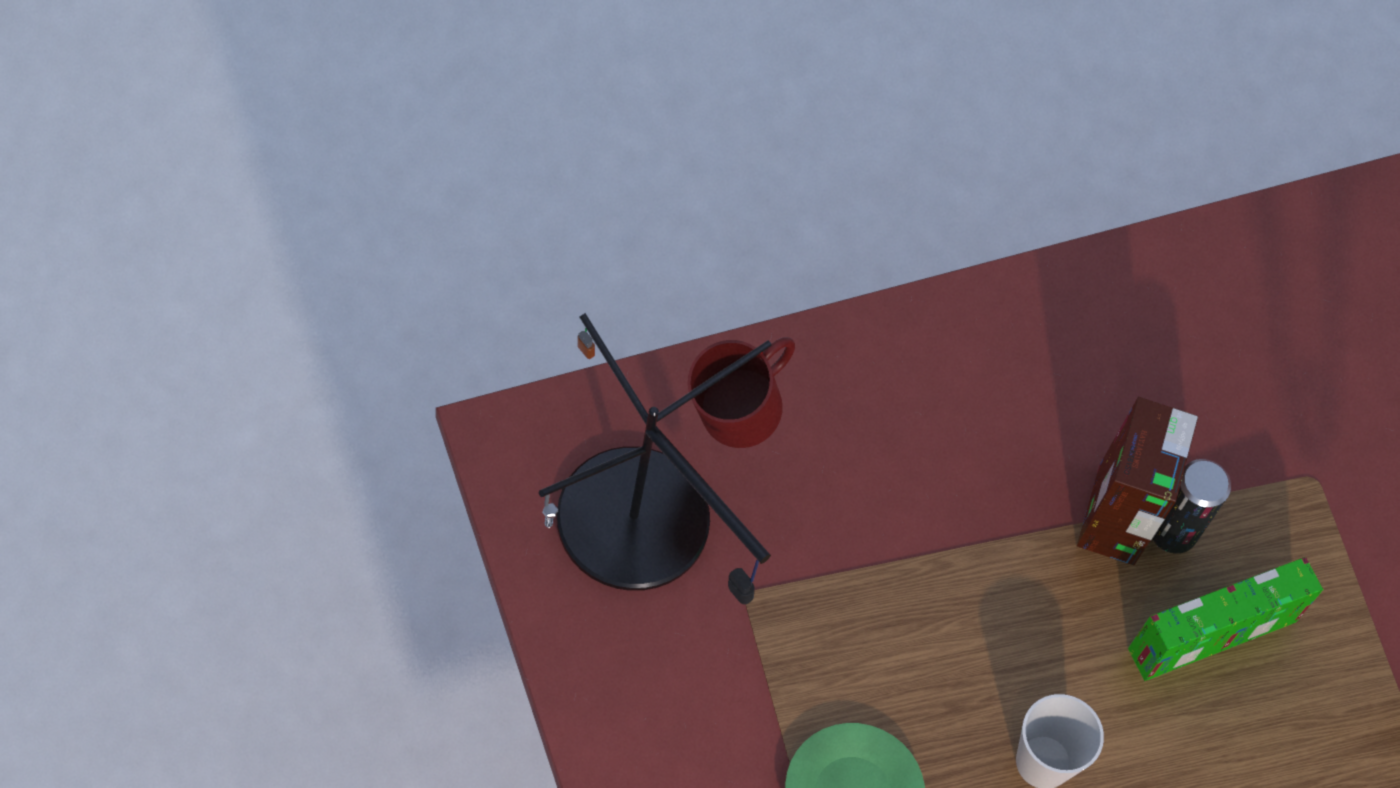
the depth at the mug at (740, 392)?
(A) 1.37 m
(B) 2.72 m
B

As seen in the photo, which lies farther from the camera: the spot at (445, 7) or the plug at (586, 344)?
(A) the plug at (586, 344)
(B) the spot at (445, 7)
B

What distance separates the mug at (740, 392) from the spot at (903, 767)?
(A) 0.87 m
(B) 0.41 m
B

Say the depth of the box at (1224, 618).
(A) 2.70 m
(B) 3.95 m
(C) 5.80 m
A

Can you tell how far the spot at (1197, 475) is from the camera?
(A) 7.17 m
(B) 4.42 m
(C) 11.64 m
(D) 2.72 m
D

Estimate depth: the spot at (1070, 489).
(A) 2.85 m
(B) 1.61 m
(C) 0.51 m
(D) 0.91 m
A

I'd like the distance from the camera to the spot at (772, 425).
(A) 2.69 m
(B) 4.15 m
A

